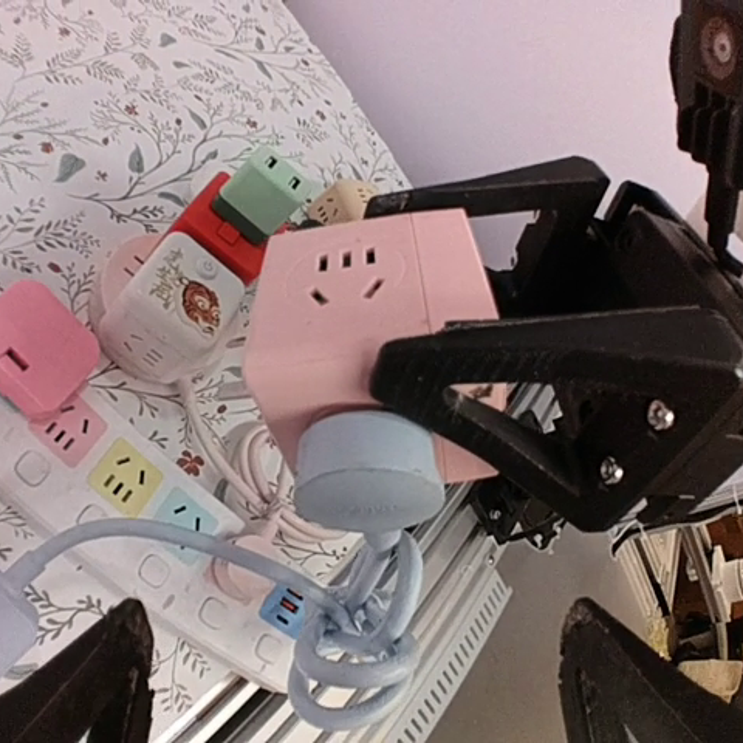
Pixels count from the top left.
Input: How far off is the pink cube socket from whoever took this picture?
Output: 0.119 meters
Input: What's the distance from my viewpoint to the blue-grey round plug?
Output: 0.109 meters
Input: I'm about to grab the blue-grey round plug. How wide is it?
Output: 0.032 meters
